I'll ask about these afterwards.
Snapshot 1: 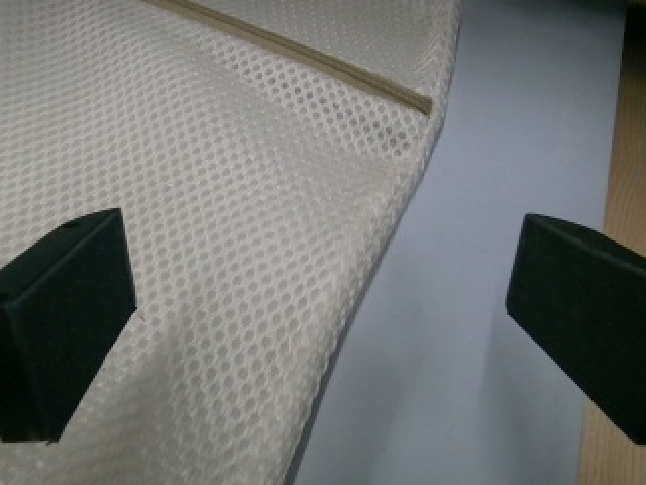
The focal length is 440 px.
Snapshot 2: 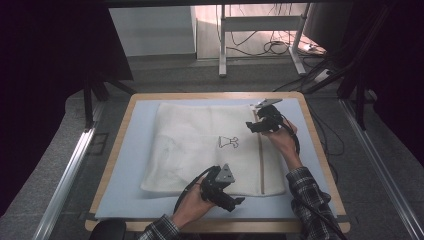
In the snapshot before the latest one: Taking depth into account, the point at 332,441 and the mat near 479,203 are 93 millimeters apart.
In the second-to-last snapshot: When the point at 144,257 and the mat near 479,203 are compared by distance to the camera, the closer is the point at 144,257.
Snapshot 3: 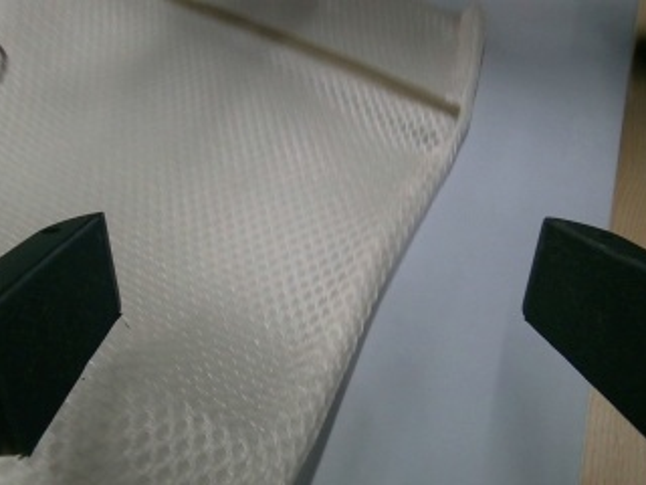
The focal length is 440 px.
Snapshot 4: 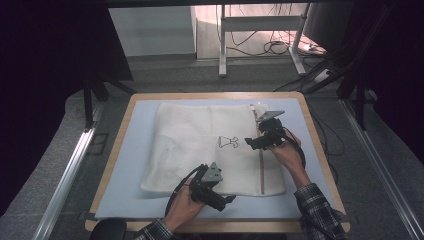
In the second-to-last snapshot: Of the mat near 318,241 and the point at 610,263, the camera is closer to the point at 610,263.
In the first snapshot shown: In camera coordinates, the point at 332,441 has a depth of 113 millimeters.
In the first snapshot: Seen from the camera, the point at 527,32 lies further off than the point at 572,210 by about 45 millimeters.
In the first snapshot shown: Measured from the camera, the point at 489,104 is 179 millimeters away.
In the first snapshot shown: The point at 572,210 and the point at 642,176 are 57 millimeters apart.
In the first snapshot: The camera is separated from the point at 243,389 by 110 millimeters.
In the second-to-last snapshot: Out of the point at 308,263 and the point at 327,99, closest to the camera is the point at 308,263.
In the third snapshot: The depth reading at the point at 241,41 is 200 millimeters.
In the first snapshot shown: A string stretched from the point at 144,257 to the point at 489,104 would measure 143 millimeters.
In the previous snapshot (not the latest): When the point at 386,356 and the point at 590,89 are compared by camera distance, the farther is the point at 590,89.
